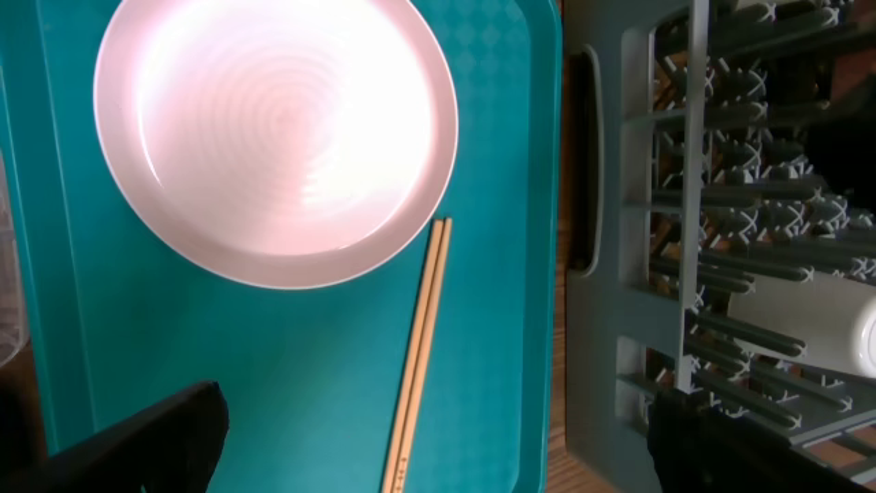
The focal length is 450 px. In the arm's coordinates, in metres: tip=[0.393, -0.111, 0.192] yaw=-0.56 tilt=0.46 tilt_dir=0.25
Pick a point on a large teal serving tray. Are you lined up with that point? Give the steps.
Large teal serving tray: pixel (147, 327)
Where the gripper would land: (340, 266)
Gap right in the image ≈ -0.107 m
Gap up in the image ≈ -0.034 m
Image right, in the arm's axes = (cos(yaw), sin(yaw)) = (cos(-0.56), sin(-0.56)) = (0.847, -0.531)
Image up, in the arm's axes = (-sin(yaw), cos(yaw)) = (0.531, 0.847)
Move = gap right × image right + gap up × image up = -0.107 × (0.847, -0.531) + (-0.034) × (0.531, 0.847) = (-0.109, 0.028) m
New position = tip + move = (0.393, -0.111) + (-0.109, 0.028) = (0.284, -0.083) m
Distance to move = √((-0.109)² + 0.028²) = 0.113 m
Lined up (within 0.02 m)? 0.113 ≥ 0.02, so no
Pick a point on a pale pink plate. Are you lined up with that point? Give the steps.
Pale pink plate: pixel (275, 102)
Where the gripper would land: (340, 266)
Gap right in the image ≈ -0.034 m
Gap up in the image ≈ 0.093 m
Image right, in the arm's axes = (cos(yaw), sin(yaw)) = (cos(-0.56), sin(-0.56)) = (0.847, -0.531)
Image up, in the arm's axes = (-sin(yaw), cos(yaw)) = (0.531, 0.847)
Move = gap right × image right + gap up × image up = -0.034 × (0.847, -0.531) + 0.093 × (0.531, 0.847) = (0.021, 0.097) m
New position = tip + move = (0.393, -0.111) + (0.021, 0.097) = (0.414, -0.014) m
Distance to move = √(0.021² + 0.097²) = 0.099 m
Lined up (within 0.02 m)? 0.099 ≥ 0.02, so no
